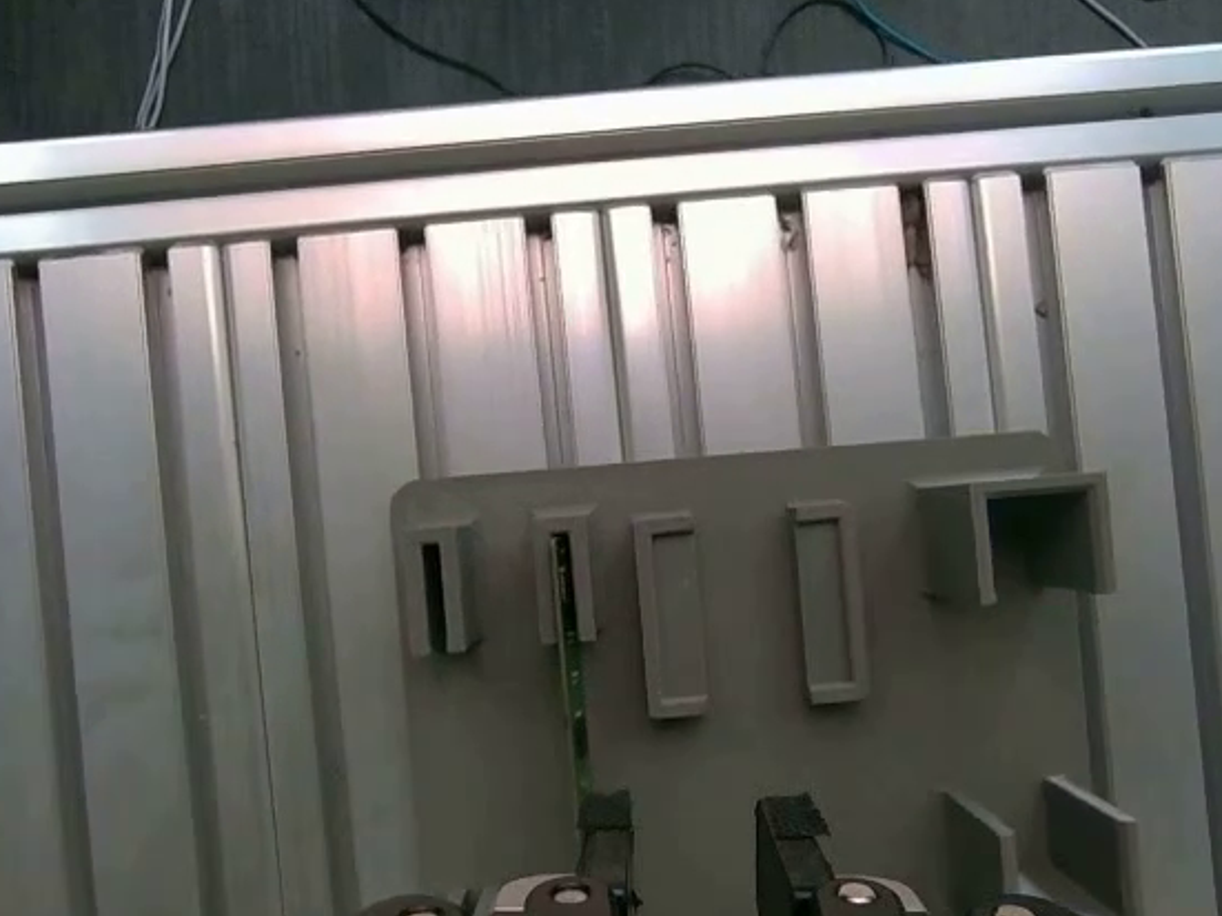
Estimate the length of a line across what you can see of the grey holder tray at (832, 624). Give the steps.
Actual size ~ 20.6 cm
Edge pixels: (413, 759), (1083, 704)
Size in the image = sqrt((1083 - 413)**2 + (759 - 704)**2) = 672 px
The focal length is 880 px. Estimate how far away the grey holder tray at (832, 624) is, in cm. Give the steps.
Depth = focal length * actual size / size in the image = 880 * 20.6 / 672 = 27.0 cm
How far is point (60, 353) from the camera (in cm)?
27.0
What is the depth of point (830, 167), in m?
0.28
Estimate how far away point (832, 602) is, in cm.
26.0
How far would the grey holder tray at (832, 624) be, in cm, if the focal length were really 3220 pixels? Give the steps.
Depth = focal length * actual size / size in the image = 3220 * 20.6 / 672 = 98.7 cm
